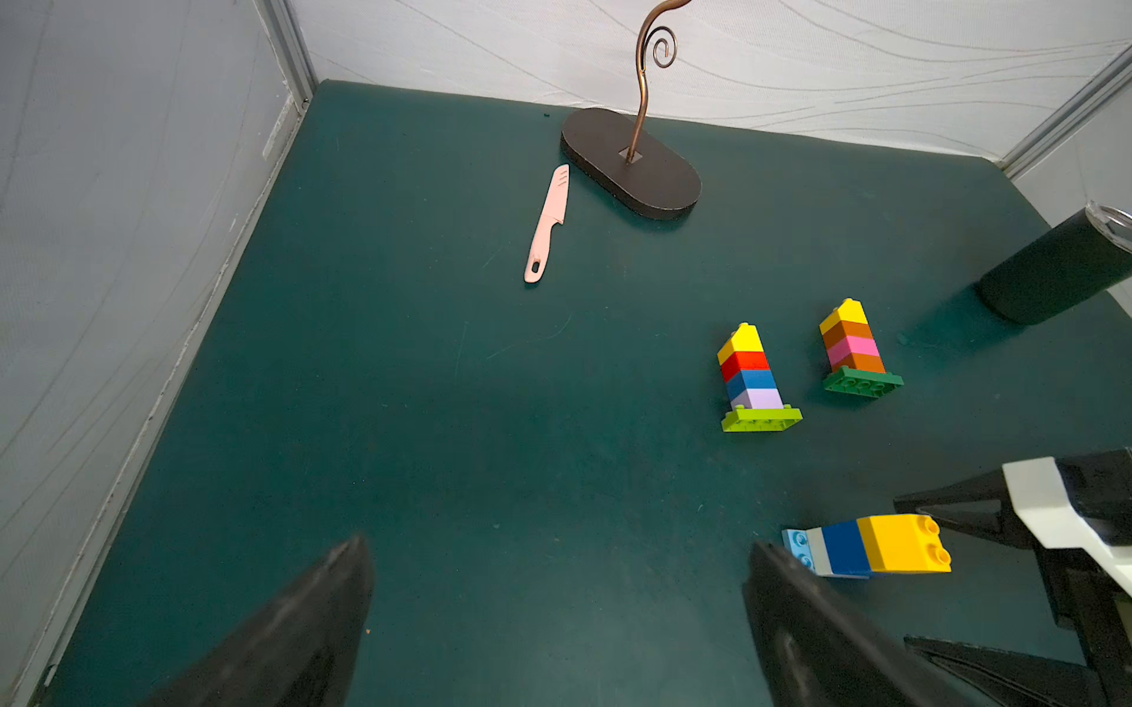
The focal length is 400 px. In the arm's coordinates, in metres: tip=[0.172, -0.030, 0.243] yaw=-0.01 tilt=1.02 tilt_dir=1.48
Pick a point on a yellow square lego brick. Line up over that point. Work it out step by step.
Yellow square lego brick: at (744, 337)
Spot straight below the gripper: (519, 590)
Gap right in the picture ≈ 0.215 m
Gap up in the picture ≈ 0.205 m
Picture right, in the arm's axes = (cos(yaw), sin(yaw)) = (cos(-0.01), sin(-0.01)) = (1.000, -0.010)
Picture up, in the arm's axes = (-sin(yaw), cos(yaw)) = (0.010, 1.000)
Move = gap right × picture right + gap up × picture up = 0.215 × (1.000, -0.010) + 0.205 × (0.010, 1.000) = (0.217, 0.203) m
Goal = tip + move = (0.172, -0.030) + (0.217, 0.203) = (0.389, 0.173) m
Length of the move = √(0.217² + 0.203²) = 0.297 m
Already lined up (within 0.02 m)? 0.297 ≥ 0.02, so no
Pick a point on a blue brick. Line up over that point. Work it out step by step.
Blue brick: at (843, 536)
Spot straight below the gripper: (519, 590)
Gap right in the picture ≈ 0.239 m
Gap up in the picture ≈ 0.031 m
Picture right, in the arm's axes = (cos(yaw), sin(yaw)) = (cos(-0.01), sin(-0.01)) = (1.000, -0.010)
Picture up, in the arm's axes = (-sin(yaw), cos(yaw)) = (0.010, 1.000)
Move = gap right × picture right + gap up × picture up = 0.239 × (1.000, -0.010) + 0.031 × (0.010, 1.000) = (0.239, 0.029) m
Goal = tip + move = (0.172, -0.030) + (0.239, 0.029) = (0.411, -0.001) m
Length of the move = √(0.239² + 0.029²) = 0.241 m
Already lined up (within 0.02 m)? 0.241 ≥ 0.02, so no
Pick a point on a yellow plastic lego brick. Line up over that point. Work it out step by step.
Yellow plastic lego brick: at (902, 538)
Spot straight below the gripper: (519, 590)
Gap right in the picture ≈ 0.249 m
Gap up in the picture ≈ 0.025 m
Picture right, in the arm's axes = (cos(yaw), sin(yaw)) = (cos(-0.01), sin(-0.01)) = (1.000, -0.010)
Picture up, in the arm's axes = (-sin(yaw), cos(yaw)) = (0.010, 1.000)
Move = gap right × picture right + gap up × picture up = 0.249 × (1.000, -0.010) + 0.025 × (0.010, 1.000) = (0.249, 0.023) m
Goal = tip + move = (0.172, -0.030) + (0.249, 0.023) = (0.421, -0.007) m
Length of the move = √(0.249² + 0.023²) = 0.250 m
Already lined up (within 0.02 m)? 0.250 ≥ 0.02, so no
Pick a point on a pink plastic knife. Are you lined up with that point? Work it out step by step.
Pink plastic knife: at (552, 217)
Spot straight below the gripper: (519, 590)
Gap right in the picture ≈ 0.021 m
Gap up in the picture ≈ 0.369 m
Picture right, in the arm's axes = (cos(yaw), sin(yaw)) = (cos(-0.01), sin(-0.01)) = (1.000, -0.010)
Picture up, in the arm's axes = (-sin(yaw), cos(yaw)) = (0.010, 1.000)
Move = gap right × picture right + gap up × picture up = 0.021 × (1.000, -0.010) + 0.369 × (0.010, 1.000) = (0.025, 0.369) m
Goal = tip + move = (0.172, -0.030) + (0.025, 0.369) = (0.197, 0.339) m
Length of the move = √(0.025² + 0.369²) = 0.370 m
Lined up (within 0.02 m)? 0.370 ≥ 0.02, so no
